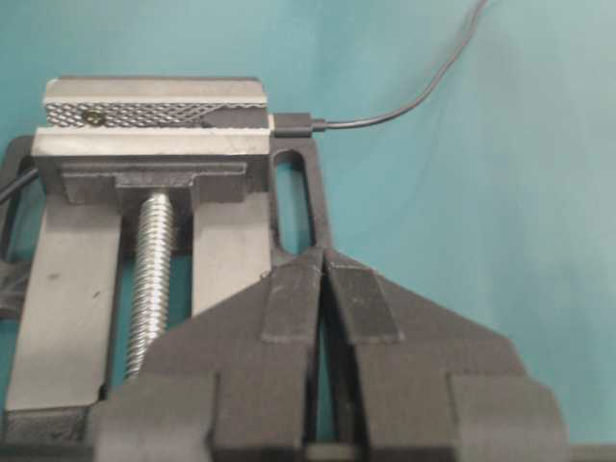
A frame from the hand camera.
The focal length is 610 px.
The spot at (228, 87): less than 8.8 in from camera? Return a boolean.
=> false
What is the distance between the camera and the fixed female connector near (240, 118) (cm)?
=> 29
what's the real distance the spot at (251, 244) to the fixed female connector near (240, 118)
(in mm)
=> 61
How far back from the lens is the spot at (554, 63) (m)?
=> 0.43
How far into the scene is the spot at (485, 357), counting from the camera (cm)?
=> 8
